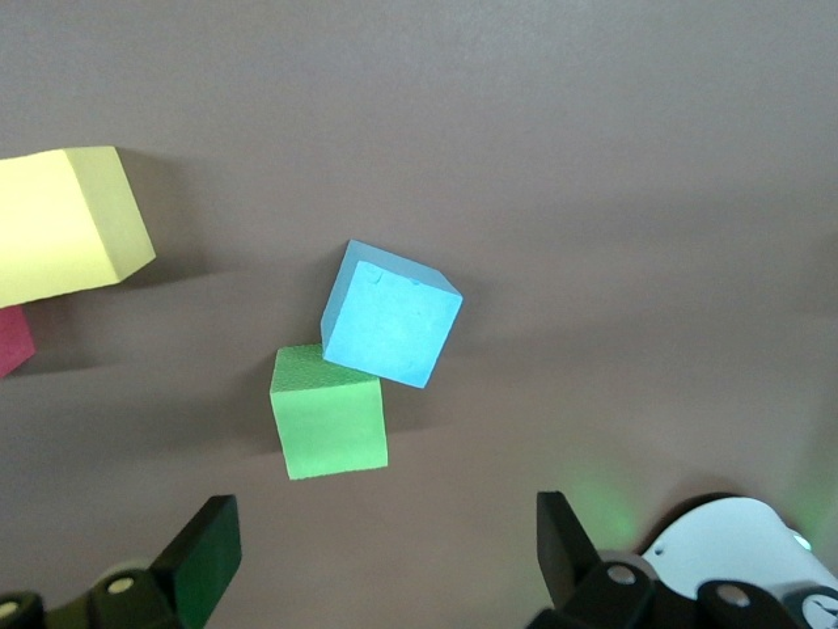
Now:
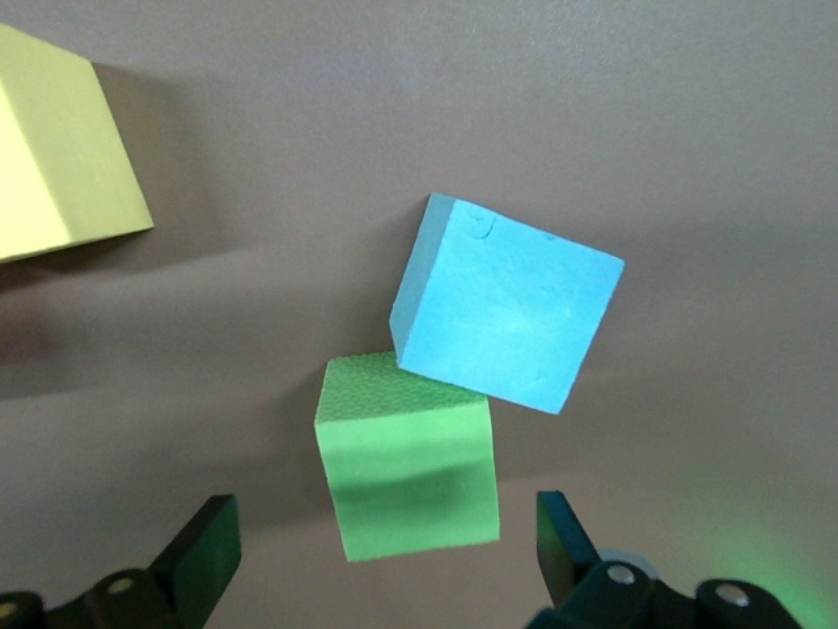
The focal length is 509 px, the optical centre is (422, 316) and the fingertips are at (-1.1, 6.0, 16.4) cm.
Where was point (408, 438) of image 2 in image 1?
[329, 403]
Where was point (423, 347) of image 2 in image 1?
[339, 347]
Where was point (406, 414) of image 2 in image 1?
[328, 388]
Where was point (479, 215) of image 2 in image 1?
[373, 270]
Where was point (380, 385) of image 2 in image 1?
[312, 368]
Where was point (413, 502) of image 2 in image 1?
[332, 442]
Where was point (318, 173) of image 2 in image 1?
[272, 224]
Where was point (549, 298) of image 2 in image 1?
[416, 318]
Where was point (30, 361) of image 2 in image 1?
[64, 346]
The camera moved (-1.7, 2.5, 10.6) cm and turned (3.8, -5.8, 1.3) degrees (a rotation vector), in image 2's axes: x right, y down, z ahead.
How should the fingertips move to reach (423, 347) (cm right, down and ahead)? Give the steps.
Same point in image 1: (339, 347)
Lens distortion: small
Without the rotation = (339, 347) rotated by (-3.8, 5.8, -1.3) degrees = (392, 382)
Disparity in y = 382 - 347 = 35 px
Pixels from centre = 382 - 316 = 66 px
Depth = (focal length · move down - pixels from centre · move ahead) / disparity = (509 · 2.5 - 66 · 10.6) / 35 = (1272.5 - 699.6) / 35 = 572.9 / 35 = 16.4 cm
Right of the camera = (x - centre x) · depth / focal length = (423 - 422) · 16.4 / 509 = 0.0 cm
Down from the camera = (y - centre y) · depth / focal length = (347 - 316) · 16.4 / 509 = 1.0 cm
From the fingertips = (right, down, depth) - fingertips = (0.0, 1.0, 16.4) - (-1.1, 6.0, 16.4) = (1.1, -5.0, 0.0) cm
Between the fingers? no
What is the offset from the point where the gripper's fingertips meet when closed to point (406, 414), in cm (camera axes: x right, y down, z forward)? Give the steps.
Same point in image 1: (328, 388)
Lens distortion: small, but the parallax is too slight for a reliable depth
Depth ≈ 16.8 cm
Right of the camera = (x - centre x) · depth / focal length = (406 - 422) · 16.8 / 509 = -0.5 cm
Down from the camera = (y - centre y) · depth / focal length = (414 - 316) · 16.8 / 509 = 3.2 cm
From the fingertips = (right, down, depth) - fingertips = (-0.5, 3.2, 16.8) - (-1.1, 6.0, 16.4) = (0.6, -2.8, 0.4) cm
Between the fingers? no
